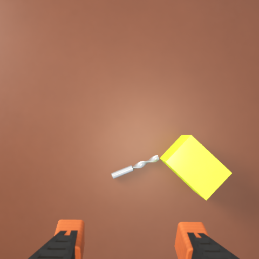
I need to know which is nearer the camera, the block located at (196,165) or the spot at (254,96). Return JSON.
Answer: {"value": "block located at (196,165)"}
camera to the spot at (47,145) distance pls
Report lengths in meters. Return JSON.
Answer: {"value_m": 0.36}
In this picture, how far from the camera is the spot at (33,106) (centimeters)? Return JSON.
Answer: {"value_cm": 36}
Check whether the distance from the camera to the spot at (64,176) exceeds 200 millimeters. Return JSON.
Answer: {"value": true}
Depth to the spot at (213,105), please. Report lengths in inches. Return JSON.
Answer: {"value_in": 14}
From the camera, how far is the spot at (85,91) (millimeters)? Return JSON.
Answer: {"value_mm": 364}
